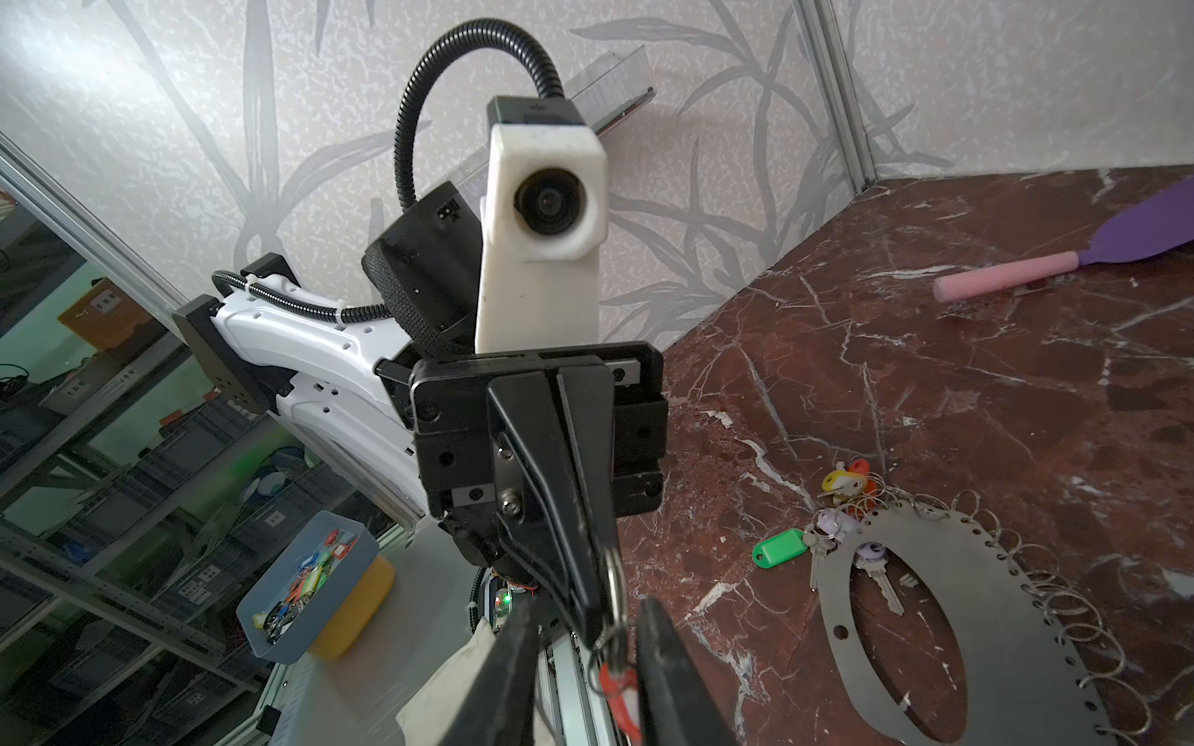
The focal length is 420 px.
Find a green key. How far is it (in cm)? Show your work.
Position in the image: (781, 547)
Endpoints: (754, 560), (802, 538)
Size in pixels = √((802 - 754)² + (560 - 538)²) = 53 px
Physical size ≈ 4.4 cm
Depth = focal length · physical size / size in pixels = 420 · 4.4 / 53 = 34.9 cm
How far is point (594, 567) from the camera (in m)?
0.102
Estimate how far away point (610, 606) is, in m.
0.098
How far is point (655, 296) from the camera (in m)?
0.780
